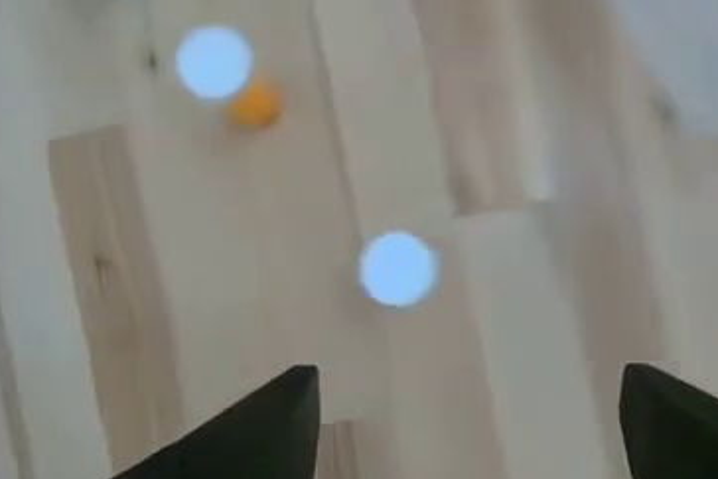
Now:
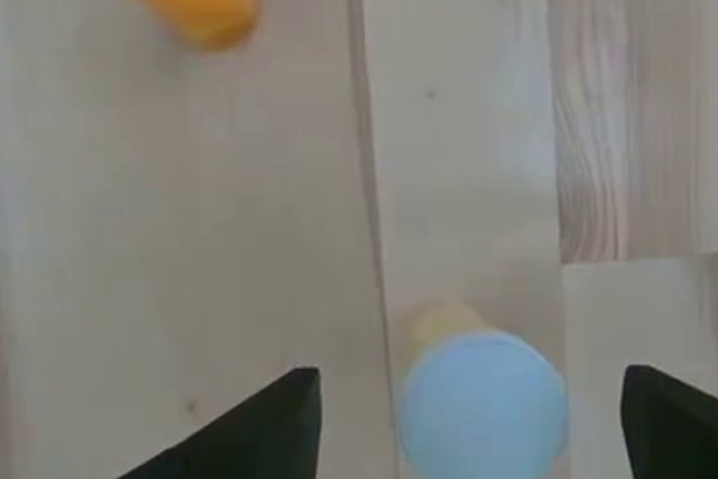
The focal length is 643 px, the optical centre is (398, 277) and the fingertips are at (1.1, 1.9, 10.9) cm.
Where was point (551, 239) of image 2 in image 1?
[448, 205]
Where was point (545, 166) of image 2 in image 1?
[439, 164]
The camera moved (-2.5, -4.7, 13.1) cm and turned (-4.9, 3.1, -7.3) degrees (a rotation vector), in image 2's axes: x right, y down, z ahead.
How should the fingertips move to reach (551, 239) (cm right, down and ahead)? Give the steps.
In image 1: (448, 205)
Lens distortion: small
With the camera's turn undone = (448, 205) rotated by (4.9, -3.1, 7.3) degrees = (426, 154)
Shift in x = 426 − 551 = -125 px
Pixels from centre = 426 − 398 = 28 px
Depth = (focal length × move right − pixels from centre × move ahead) ÷ shift = (643 × (-2.5) − 28 × 13.1) ÷ (-125) = (-1607.5 − 366.8) ÷ (-125) = -1974.3 ÷ (-125) = 15.8 cm
Right of the camera = (x − centre x) × depth ÷ focal length = (551 − 398) × 15.8 ÷ 643 = 3.8 cm
Down from the camera = (y − centre y) × depth ÷ focal length = (239 − 277) × 15.8 ÷ 643 = -0.9 cm
Offset = (right, down, depth) − fingertips = (3.8, -0.9, 15.8) − (1.1, 1.9, 10.9) = (2.7, -2.8, 4.9) cm
Would the fingertips close on that exact spot? no
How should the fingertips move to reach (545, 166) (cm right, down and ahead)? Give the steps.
In image 1: (439, 164)
Lens distortion: small
With the camera's turn undone = (439, 164) rotated by (4.9, -3.1, 7.3) degrees = (422, 111)
Shift in x = 422 − 545 = -123 px
Pixels from centre = 422 − 398 = 24 px
Depth = (focal length × move right − pixels from centre × move ahead) ÷ shift = (643 × (-2.5) − 24 × 13.1) ÷ (-123) = (-1607.5 − 314.4) ÷ (-123) = -1921.9 ÷ (-123) = 15.6 cm
Right of the camera = (x − centre x) × depth ÷ focal length = (545 − 398) × 15.6 ÷ 643 = 3.6 cm
Down from the camera = (y − centre y) × depth ÷ focal length = (166 − 277) × 15.6 ÷ 643 = -2.7 cm
Offset = (right, down, depth) − fingertips = (3.6, -2.7, 15.6) − (1.1, 1.9, 10.9) = (2.5, -4.6, 4.7) cm
Would the fingertips close on that exact spot? no
